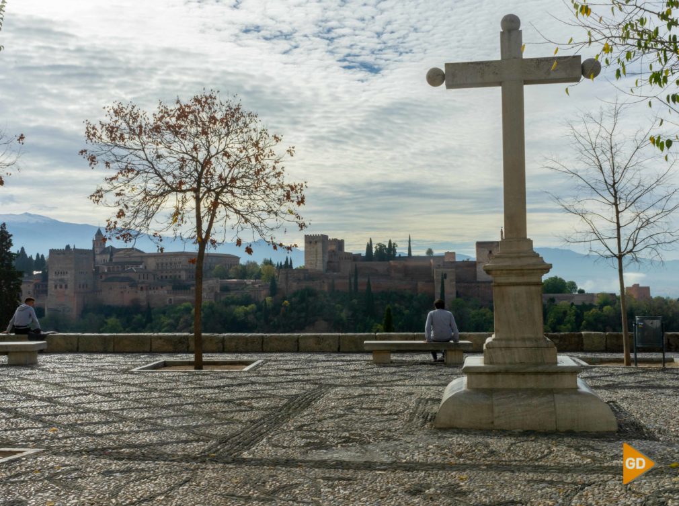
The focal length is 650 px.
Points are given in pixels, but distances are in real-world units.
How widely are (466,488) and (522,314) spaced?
7.35ft

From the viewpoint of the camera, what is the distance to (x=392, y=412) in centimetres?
605

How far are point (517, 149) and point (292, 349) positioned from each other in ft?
26.7

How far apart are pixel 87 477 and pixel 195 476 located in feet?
2.20

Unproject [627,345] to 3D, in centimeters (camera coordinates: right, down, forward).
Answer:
(439, 141, 988)

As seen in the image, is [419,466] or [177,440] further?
[177,440]

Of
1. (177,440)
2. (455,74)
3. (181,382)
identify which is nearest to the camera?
(177,440)

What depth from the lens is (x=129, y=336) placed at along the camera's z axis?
13453 mm

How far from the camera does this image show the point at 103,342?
13523 mm

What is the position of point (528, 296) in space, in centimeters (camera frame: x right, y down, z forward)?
(164, 37, 561)

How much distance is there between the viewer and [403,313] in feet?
258

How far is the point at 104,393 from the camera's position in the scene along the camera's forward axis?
24.6ft

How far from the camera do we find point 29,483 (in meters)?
3.89

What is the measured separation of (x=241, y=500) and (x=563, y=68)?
4.71 metres

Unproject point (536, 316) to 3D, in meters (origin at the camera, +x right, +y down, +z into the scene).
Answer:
(1.69, 0.55, 5.58)

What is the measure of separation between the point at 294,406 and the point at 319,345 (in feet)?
21.9

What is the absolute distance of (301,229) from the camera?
1095 cm

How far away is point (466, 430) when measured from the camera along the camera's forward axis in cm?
527

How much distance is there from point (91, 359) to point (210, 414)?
22.0ft

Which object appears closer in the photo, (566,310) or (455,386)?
(455,386)

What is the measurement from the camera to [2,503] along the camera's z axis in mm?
3525

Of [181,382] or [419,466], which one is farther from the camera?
[181,382]

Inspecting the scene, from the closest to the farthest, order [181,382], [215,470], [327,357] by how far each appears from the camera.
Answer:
1. [215,470]
2. [181,382]
3. [327,357]
